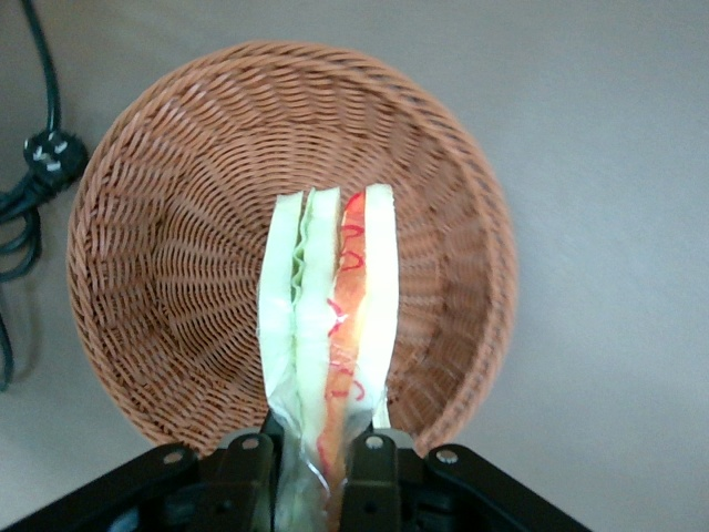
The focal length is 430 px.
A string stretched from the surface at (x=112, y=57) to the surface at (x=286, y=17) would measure 13.5 cm.
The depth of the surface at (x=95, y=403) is 36.2 cm.
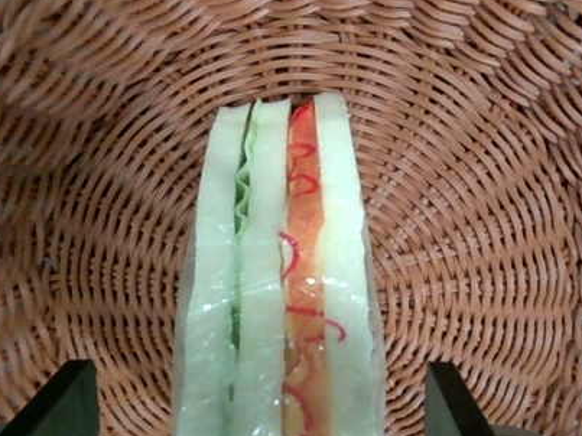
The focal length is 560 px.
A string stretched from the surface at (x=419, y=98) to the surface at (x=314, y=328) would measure 10.6 cm.
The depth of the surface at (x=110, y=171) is 22.0 cm.
